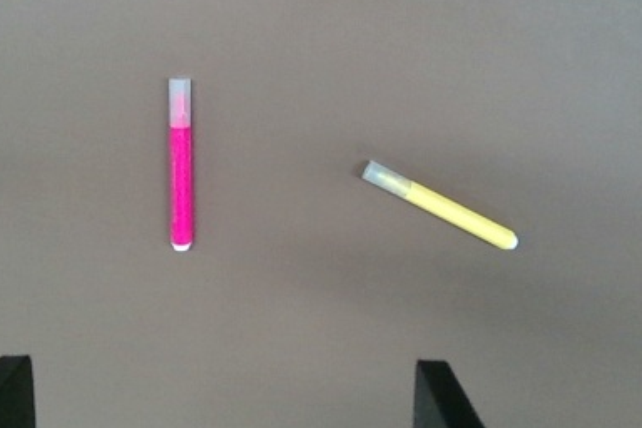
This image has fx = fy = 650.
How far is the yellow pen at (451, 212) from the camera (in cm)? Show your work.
True size ≈ 13.6 cm
Edge pixels: (362, 168), (516, 245)
Size in the image = √((516 - 362)² + (245 - 168)²) = 172 px
Depth = focal length · true size / size in the image = 650 · 13.6 / 172 = 51.4 cm
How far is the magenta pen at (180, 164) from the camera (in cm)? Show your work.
True size ≈ 12.9 cm
Edge pixels: (179, 79), (182, 249)
Size in the image = √((182 - 179)² + (249 - 79)²) = 170 px
Depth = focal length · true size / size in the image = 650 · 12.9 / 170 = 49.3 cm
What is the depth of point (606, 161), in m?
0.494
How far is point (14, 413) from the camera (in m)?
0.138
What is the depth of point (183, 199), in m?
0.483
